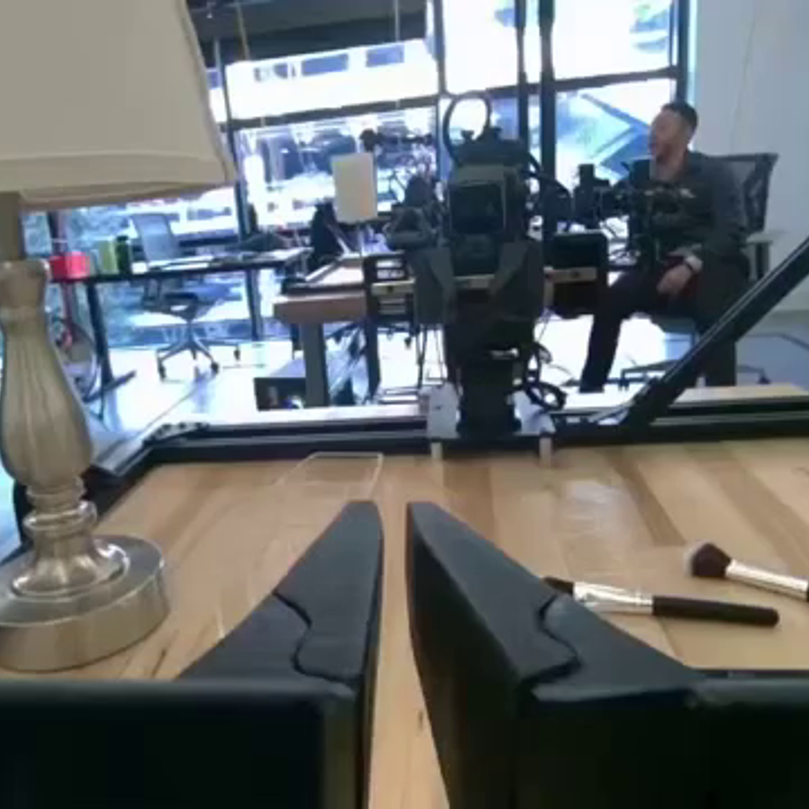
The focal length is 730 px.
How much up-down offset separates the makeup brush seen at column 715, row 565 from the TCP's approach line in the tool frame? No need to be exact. Down by 20 cm
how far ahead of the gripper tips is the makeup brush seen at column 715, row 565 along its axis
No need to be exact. Around 31 cm
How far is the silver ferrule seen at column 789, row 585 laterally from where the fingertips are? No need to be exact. Right by 28 cm
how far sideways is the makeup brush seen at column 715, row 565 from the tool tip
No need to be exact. Right by 24 cm
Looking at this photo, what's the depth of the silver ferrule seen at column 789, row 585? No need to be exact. Around 45 cm
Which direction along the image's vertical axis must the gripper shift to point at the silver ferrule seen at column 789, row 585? Down
